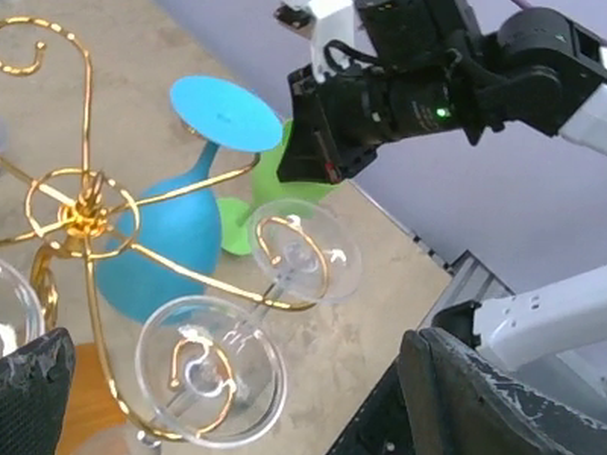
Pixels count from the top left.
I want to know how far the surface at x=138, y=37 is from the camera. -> About 95 cm.
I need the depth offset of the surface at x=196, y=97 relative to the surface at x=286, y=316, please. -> About -36 cm.
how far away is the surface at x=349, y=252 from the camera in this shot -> About 37 cm.
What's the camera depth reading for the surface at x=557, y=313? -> About 61 cm.
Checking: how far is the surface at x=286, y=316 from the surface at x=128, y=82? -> About 39 cm.
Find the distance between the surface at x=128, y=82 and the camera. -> About 88 cm.
